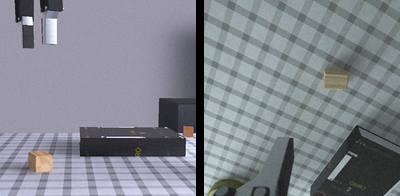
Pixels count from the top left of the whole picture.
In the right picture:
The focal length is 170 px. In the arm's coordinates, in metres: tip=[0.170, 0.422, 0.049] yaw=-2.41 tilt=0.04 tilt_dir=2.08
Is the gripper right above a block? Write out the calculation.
Block: pixel (336, 79)
Where the gripper would land: (333, 78)
Error right in the picture: about 0.004 m
Error up in the picture: about -0.003 m
Picture right, in the arm's axes = (cos(yaw), sin(yaw)) = (cos(-2.41), sin(-2.41)) = (-0.744, -0.668)
Picture up, in the arm's axes = (-sin(yaw), cos(yaw)) = (0.668, -0.744)
Move = error right * picture right + error up * picture up = 0.004 * (-0.744, -0.668) + (-0.003) * (0.668, -0.744) = (-0.005, 0.000) m
Goal = tip + move = (0.170, 0.422) + (-0.005, 0.000) = (0.165, 0.422) m
Length of the move = sqrt((-0.005)^2 + 0.000^2) = 0.005 m
Lined up (within 0.02 m)? 0.005 < 0.02, so yes
